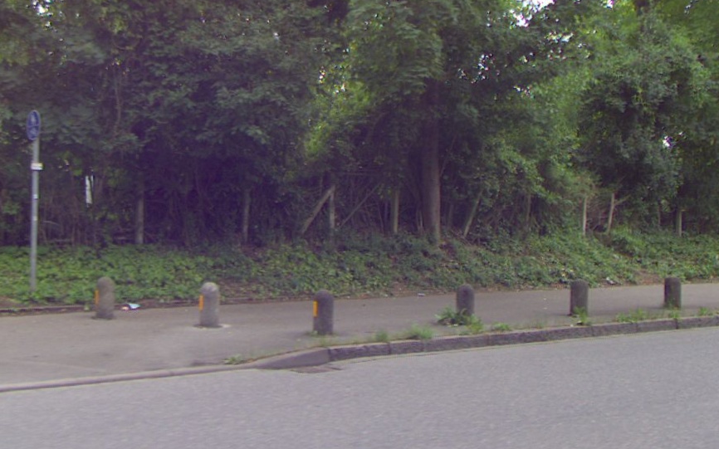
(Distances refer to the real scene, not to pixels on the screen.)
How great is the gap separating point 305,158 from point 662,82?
38.4 feet

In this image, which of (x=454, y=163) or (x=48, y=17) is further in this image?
(x=454, y=163)

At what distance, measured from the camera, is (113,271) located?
12.5 meters

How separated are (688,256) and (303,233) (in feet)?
37.1

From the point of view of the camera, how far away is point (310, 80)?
13.6 m

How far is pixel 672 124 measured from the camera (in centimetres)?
2445

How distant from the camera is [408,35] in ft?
41.0

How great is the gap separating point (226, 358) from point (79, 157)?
7.49m

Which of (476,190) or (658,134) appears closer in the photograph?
(476,190)

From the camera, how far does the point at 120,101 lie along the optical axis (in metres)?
13.4

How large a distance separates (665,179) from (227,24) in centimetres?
1541

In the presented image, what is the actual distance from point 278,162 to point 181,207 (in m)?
2.04

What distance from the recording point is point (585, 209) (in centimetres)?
2288

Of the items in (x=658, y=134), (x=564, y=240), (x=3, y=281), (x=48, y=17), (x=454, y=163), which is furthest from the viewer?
(x=658, y=134)

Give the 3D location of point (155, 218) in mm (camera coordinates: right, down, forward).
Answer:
(-3690, -96, 14457)

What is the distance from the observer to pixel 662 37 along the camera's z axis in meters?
23.9

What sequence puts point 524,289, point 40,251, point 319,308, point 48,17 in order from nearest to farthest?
point 319,308 < point 40,251 < point 48,17 < point 524,289

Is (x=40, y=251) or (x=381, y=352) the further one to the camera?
(x=40, y=251)

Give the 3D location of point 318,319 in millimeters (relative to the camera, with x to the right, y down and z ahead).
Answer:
(-523, 1120, 10131)

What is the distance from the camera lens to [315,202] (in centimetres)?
1702

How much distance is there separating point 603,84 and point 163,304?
602 inches

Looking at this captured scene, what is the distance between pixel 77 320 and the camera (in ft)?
32.2

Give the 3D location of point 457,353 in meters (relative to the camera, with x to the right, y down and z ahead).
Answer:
(1.03, 1.36, 9.41)
